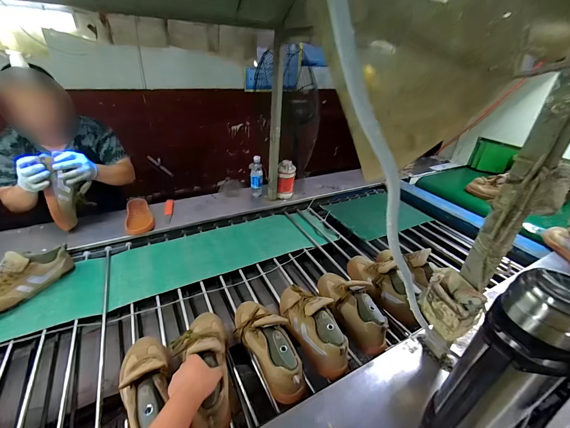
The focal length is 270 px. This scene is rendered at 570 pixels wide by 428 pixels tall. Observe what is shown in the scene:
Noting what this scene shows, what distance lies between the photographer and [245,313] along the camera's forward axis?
736 millimetres

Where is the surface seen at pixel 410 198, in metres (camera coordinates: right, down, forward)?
(0.712, -0.088, 1.529)

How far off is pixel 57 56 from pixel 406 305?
2191mm

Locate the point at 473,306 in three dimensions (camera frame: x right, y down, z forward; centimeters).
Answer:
(40.0, 19.6, 56.8)

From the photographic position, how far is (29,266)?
802 millimetres

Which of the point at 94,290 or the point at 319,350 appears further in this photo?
the point at 94,290

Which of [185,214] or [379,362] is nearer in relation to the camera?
[379,362]

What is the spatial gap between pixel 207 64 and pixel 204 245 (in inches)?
65.19

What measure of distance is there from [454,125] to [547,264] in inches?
50.45

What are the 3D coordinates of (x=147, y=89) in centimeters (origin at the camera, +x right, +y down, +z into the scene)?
(-103.3, -92.9, 201.4)

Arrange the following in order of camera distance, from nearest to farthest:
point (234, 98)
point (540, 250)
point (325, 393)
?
point (325, 393) < point (540, 250) < point (234, 98)

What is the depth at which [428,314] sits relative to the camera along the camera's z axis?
63.4 cm

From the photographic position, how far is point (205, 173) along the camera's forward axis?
8.386 feet

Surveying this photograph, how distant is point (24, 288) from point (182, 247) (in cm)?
46.0

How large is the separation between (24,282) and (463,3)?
113.7cm

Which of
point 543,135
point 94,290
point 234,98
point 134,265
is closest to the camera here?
point 543,135

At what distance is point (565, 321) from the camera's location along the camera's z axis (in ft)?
1.122

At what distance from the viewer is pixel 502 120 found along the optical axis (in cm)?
166.8

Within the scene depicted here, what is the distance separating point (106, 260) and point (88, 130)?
645 mm

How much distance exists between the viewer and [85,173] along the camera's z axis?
39.50 inches

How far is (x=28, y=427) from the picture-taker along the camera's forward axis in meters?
0.803

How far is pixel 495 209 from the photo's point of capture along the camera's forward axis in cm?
50.8
